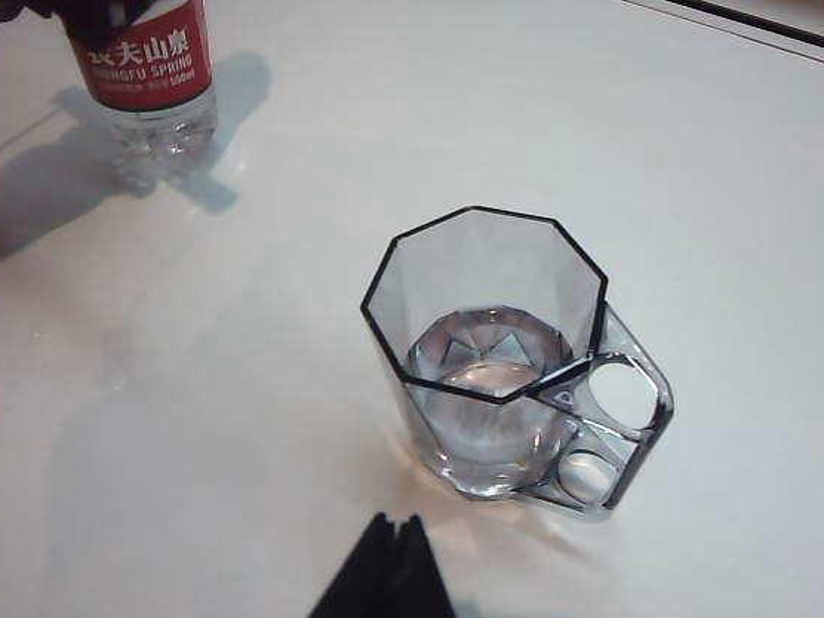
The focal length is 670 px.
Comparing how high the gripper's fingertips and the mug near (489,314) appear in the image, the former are lower.
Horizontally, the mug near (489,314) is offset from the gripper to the right.
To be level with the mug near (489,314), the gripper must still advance 168 millimeters.
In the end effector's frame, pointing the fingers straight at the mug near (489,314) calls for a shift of 16 millimeters to the right and 75 millimeters down.
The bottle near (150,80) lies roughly 309 millimeters from the fingertips.
